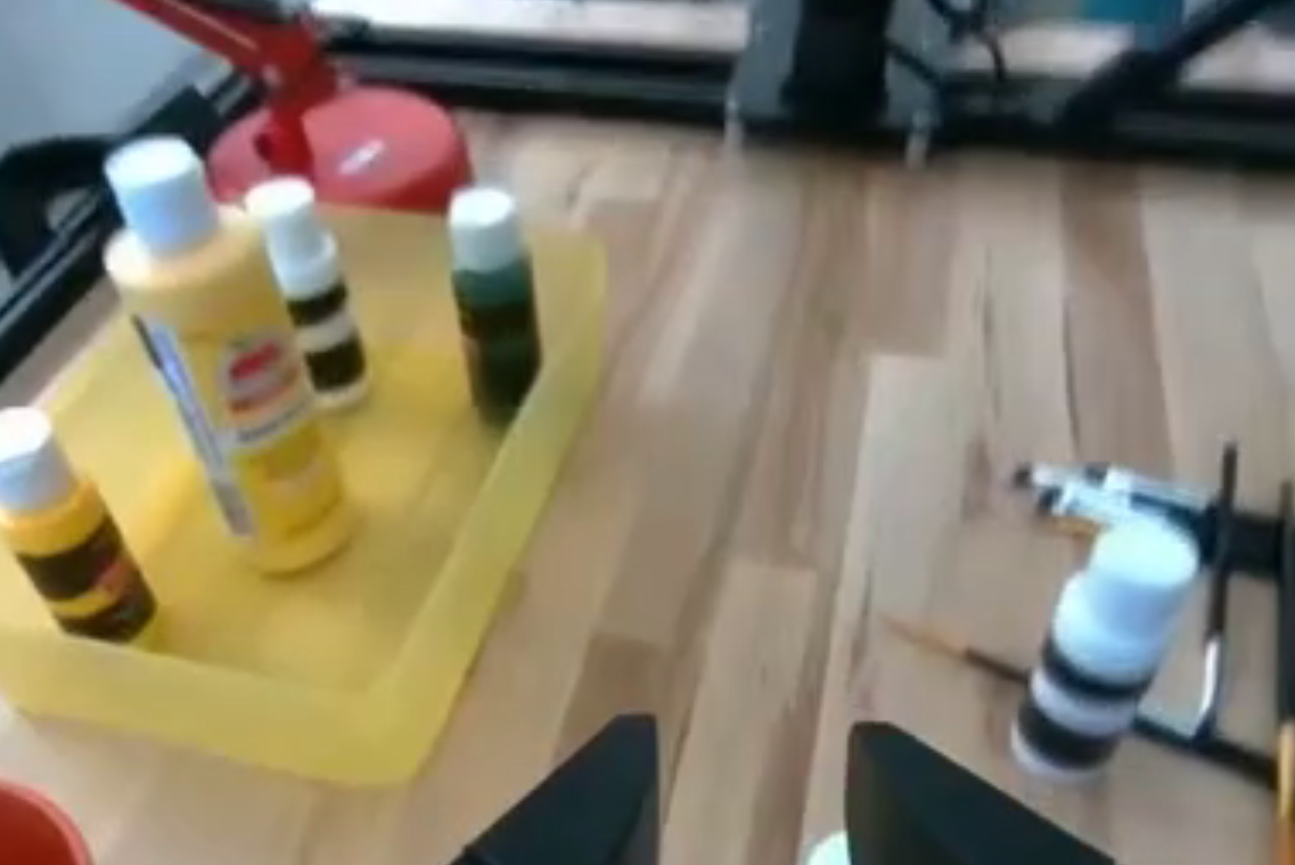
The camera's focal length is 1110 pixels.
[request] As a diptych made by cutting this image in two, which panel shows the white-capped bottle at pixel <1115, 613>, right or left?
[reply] right
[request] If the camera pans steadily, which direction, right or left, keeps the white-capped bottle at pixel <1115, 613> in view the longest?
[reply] right
